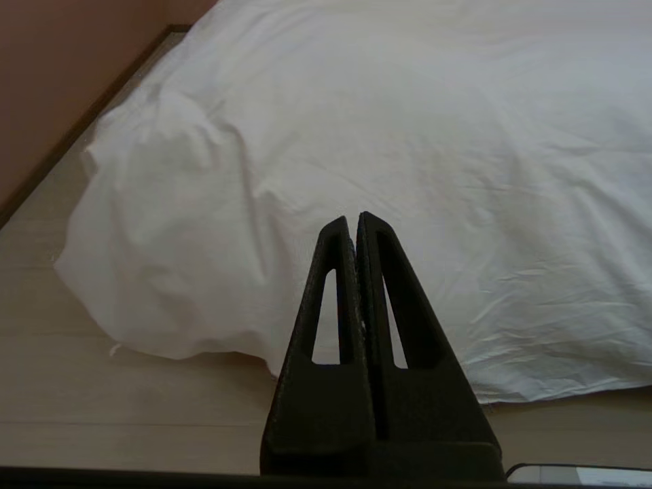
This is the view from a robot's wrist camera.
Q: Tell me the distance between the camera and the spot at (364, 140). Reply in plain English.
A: The depth at the spot at (364, 140) is 509 mm.
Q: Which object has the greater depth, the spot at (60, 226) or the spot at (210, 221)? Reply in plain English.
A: Comparing how far the spot at (60, 226) and the spot at (210, 221) are from the camera, the farther is the spot at (60, 226).
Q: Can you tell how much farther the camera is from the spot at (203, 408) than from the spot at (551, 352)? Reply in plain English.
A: Compared with the spot at (551, 352), the spot at (203, 408) is farther from the lens by 216 mm.
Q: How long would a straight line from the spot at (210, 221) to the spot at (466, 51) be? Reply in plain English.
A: The Euclidean distance from the spot at (210, 221) to the spot at (466, 51) measures 369 mm.
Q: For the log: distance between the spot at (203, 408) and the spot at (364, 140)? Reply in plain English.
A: The vector from the spot at (203, 408) to the spot at (364, 140) has a length of 589 mm.
